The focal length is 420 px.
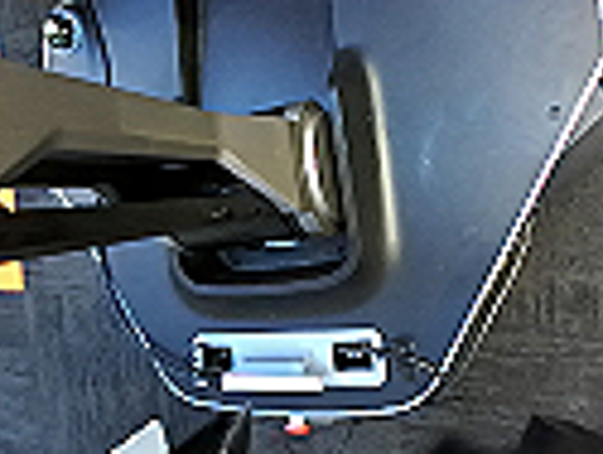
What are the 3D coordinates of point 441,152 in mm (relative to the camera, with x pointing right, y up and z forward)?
(130, 69, 385)

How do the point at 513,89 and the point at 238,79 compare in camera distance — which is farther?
the point at 238,79

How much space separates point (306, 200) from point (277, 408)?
23.9cm

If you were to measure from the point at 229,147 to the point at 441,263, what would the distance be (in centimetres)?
22.1

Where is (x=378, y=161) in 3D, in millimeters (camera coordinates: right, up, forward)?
(75, 63, 407)

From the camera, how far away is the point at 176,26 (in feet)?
1.683

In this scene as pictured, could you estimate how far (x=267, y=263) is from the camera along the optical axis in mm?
499

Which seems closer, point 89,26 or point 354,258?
point 354,258

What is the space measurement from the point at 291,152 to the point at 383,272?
150 millimetres

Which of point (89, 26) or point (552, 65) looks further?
point (89, 26)

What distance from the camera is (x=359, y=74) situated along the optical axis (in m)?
0.414

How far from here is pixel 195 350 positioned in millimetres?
492

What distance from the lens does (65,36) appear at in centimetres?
56.8

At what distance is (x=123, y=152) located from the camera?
219 millimetres

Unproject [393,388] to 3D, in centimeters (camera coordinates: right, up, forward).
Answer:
(9.0, -15.8, 40.7)

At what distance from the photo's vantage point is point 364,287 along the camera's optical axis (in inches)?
16.29

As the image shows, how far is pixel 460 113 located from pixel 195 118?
24.1 centimetres

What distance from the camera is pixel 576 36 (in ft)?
1.118

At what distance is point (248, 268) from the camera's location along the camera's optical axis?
0.508 m

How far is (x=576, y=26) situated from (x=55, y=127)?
38.9cm

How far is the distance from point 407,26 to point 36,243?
0.364 metres
